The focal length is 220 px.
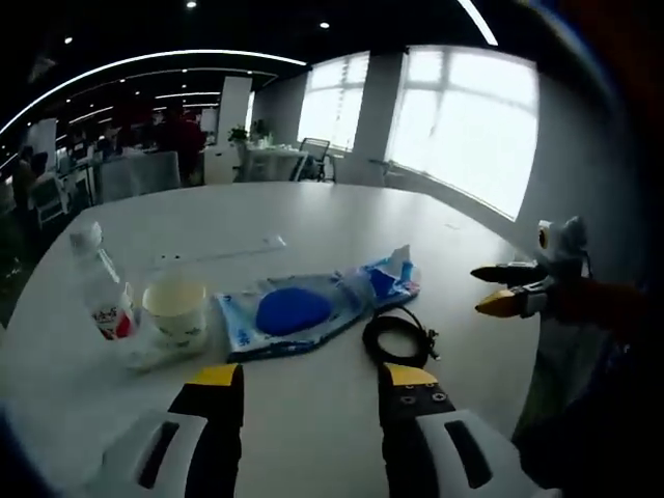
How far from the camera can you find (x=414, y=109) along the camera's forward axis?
6.616ft

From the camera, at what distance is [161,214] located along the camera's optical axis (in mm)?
525

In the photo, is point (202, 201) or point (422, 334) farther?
point (202, 201)

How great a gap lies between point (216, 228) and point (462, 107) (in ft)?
8.13

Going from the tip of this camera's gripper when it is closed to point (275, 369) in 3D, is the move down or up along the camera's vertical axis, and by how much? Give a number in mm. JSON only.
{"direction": "down", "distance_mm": 75}

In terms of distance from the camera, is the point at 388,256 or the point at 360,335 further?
the point at 388,256

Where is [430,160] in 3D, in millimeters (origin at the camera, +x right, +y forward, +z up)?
(1192, 2055, 1126)

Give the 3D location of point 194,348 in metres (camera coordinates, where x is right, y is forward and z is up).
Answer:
(-0.162, 0.228, -0.109)

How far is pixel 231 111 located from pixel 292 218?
5080mm

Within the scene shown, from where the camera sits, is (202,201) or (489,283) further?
(202,201)

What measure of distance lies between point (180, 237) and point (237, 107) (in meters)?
5.16

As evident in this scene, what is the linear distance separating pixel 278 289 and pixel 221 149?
2888mm

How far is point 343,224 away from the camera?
1.880ft

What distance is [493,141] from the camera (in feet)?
4.40

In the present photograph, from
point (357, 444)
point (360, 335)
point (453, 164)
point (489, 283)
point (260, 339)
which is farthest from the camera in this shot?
point (453, 164)

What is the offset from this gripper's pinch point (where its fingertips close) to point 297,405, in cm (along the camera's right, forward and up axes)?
(-2.5, 7.2, -10.2)

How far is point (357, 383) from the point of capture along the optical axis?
0.23 m

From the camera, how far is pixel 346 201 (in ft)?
2.42

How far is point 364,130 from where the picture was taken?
8.872ft

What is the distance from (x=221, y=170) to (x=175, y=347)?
295.4 centimetres

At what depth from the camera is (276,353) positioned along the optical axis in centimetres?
24.8

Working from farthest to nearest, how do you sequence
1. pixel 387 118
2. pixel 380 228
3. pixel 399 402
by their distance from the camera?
1. pixel 387 118
2. pixel 380 228
3. pixel 399 402

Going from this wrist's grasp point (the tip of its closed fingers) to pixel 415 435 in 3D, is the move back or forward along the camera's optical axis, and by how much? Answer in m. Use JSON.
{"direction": "back", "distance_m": 0.075}

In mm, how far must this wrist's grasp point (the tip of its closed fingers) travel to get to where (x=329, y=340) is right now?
160

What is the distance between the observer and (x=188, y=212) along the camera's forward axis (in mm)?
544

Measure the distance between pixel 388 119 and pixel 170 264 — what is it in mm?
2930

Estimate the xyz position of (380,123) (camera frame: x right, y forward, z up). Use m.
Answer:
(0.763, 2.450, 1.833)
